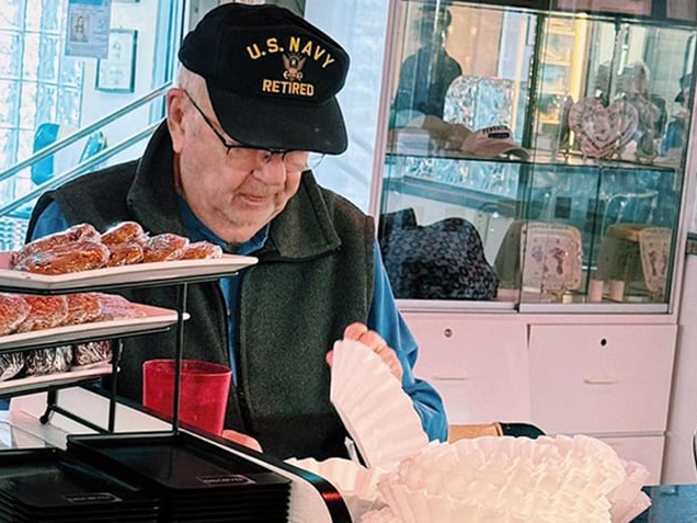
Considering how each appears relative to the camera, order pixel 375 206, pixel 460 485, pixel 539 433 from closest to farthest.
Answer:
1. pixel 460 485
2. pixel 539 433
3. pixel 375 206

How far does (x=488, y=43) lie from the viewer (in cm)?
423

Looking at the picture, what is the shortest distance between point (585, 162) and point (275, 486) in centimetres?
334

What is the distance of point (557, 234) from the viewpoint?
439 centimetres

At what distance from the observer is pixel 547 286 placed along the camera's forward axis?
438 centimetres

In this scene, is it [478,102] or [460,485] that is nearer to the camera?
[460,485]

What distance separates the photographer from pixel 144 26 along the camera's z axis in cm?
421

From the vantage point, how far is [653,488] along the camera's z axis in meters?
2.02

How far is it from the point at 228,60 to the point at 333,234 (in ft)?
1.34

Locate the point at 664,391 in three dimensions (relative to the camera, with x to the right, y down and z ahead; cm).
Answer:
(105, 43, 450)

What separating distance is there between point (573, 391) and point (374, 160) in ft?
3.30

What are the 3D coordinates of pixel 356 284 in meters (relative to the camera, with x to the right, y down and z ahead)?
(0.01, 0.04, 2.31)

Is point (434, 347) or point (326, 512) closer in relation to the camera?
point (326, 512)

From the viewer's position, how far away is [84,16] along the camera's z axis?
403cm

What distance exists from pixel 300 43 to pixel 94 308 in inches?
29.7

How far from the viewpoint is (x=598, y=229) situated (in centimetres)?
454

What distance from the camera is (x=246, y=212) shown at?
2.23 meters

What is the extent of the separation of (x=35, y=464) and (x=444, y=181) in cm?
305

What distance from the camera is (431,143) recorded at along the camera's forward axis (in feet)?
13.7

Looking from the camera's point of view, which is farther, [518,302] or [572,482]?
[518,302]

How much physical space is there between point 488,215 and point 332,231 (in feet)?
6.93

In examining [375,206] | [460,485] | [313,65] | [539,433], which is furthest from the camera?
[375,206]

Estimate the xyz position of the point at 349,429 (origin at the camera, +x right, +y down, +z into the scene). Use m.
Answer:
(0.00, 0.18, 1.47)
